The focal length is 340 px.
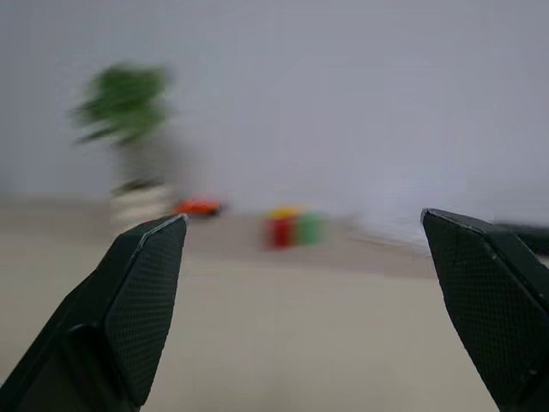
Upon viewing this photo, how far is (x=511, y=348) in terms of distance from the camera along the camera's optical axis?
0.064 meters

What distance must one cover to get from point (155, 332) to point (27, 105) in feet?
3.155

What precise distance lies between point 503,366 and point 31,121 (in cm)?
100.1

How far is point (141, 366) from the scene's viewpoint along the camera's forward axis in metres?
0.069

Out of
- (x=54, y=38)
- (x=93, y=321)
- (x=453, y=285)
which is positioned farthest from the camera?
(x=54, y=38)

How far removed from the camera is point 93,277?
0.210 feet

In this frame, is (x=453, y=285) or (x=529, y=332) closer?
(x=529, y=332)

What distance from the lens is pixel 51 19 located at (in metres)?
0.781

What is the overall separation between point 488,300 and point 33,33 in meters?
1.028

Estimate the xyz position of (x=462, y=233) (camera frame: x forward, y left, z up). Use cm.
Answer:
(8.0, -4.5, -0.7)

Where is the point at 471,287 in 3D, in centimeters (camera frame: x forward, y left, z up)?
(7.6, -4.5, -1.8)

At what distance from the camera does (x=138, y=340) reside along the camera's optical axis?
0.222 ft

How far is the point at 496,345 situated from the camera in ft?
0.224

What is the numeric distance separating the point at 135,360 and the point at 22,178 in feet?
3.229

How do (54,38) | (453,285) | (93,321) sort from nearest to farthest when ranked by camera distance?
(93,321) → (453,285) → (54,38)

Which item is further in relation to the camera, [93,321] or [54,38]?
[54,38]

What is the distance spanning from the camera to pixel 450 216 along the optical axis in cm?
8.9

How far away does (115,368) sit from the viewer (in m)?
0.061

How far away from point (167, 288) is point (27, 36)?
3.233 feet

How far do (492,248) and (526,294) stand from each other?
0.48 inches

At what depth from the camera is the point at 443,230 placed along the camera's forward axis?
89 mm

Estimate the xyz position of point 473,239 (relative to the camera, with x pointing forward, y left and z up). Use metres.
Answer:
(0.075, -0.045, -0.008)
